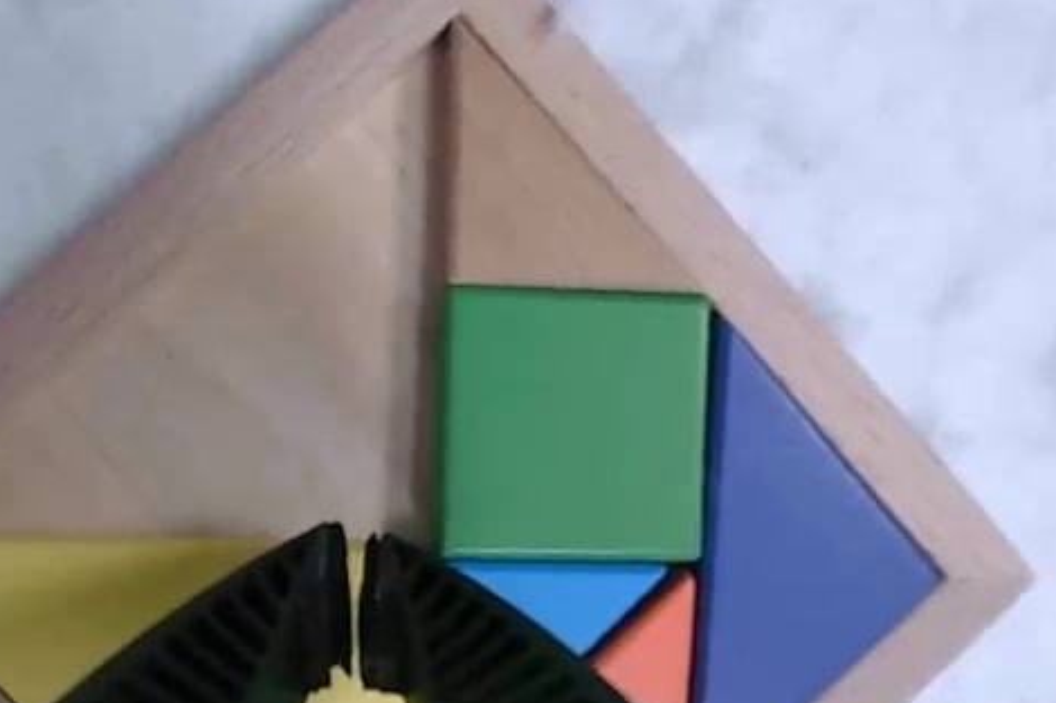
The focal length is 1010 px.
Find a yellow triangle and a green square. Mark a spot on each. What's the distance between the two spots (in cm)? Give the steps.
Yellow triangle: pixel (41, 609), depth ≈ 13.1 cm
Green square: pixel (576, 391), depth ≈ 13.2 cm
Offset across the image ≈ 7.5 cm
Depth offset = 13.2 - 13.1 = 0.1 cm
Total distance = sqrt(offset across the image^2 + depth offset^2) = sqrt(7.5^2 + 0.1^2) = 7.5 cm
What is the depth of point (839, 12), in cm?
14.4
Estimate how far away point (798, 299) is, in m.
0.137
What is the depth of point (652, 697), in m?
0.134
